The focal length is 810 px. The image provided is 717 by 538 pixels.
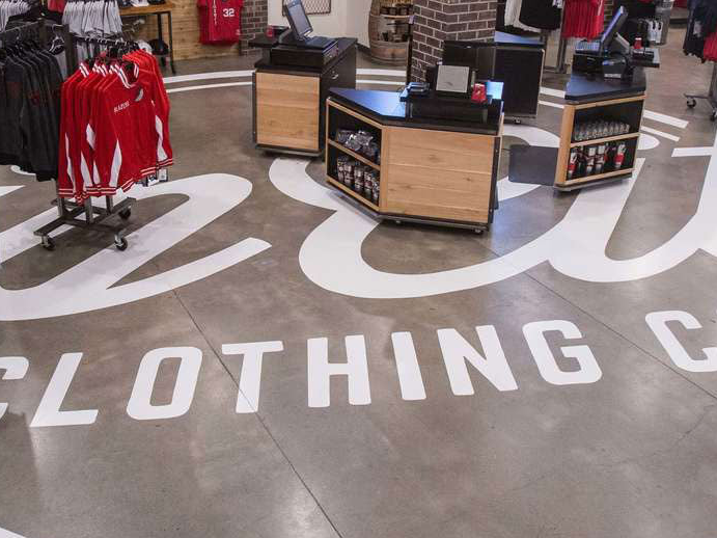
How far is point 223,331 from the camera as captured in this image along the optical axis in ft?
15.4

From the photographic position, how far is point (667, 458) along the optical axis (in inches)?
153

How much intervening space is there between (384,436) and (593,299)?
76.2 inches

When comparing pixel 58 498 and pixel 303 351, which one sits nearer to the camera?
pixel 58 498

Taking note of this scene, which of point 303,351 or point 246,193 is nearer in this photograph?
point 303,351

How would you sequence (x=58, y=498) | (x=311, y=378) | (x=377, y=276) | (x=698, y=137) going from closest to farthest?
(x=58, y=498)
(x=311, y=378)
(x=377, y=276)
(x=698, y=137)

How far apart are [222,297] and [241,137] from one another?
307 centimetres

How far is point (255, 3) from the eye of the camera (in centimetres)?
1071

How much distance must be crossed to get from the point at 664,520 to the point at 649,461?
14.6 inches

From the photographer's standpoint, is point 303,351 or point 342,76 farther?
point 342,76

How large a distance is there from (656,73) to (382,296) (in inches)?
277

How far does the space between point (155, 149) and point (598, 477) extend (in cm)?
343

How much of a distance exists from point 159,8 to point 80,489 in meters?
7.68

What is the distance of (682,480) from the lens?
375cm

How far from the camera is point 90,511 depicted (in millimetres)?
3408

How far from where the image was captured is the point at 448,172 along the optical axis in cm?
578

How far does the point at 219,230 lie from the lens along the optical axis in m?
5.88

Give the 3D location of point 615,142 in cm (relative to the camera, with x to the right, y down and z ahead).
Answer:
(211, -106, 683)

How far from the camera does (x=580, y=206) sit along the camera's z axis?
6520mm

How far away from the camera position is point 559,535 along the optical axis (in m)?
3.42

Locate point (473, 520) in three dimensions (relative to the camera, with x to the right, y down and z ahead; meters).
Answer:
(0.46, 1.02, 3.46)

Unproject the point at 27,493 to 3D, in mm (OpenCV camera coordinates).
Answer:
(-1438, 961, 3488)

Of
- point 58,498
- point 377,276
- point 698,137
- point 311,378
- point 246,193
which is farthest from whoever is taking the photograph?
point 698,137
